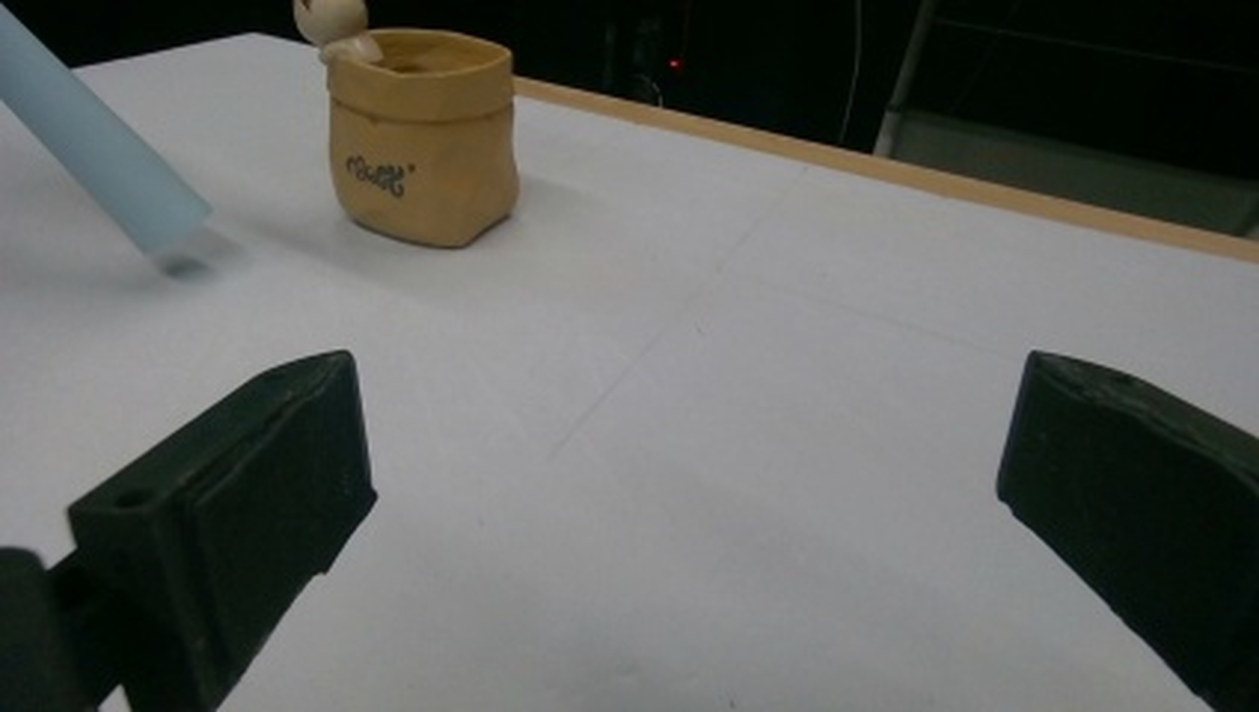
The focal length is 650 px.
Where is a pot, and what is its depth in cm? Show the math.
Location: (423, 140)
Opposite edges: (330, 142), (511, 135)
Apparent size = √((511 - 330)² + (142 - 135)²) = 181 px
True size ≈ 7.9 cm
Distance from the camera = focal length × true size / apparent size = 650 × 7.9 / 181 = 28.4 cm
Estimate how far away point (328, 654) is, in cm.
14.6
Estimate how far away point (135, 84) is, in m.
0.45
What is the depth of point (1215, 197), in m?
1.29
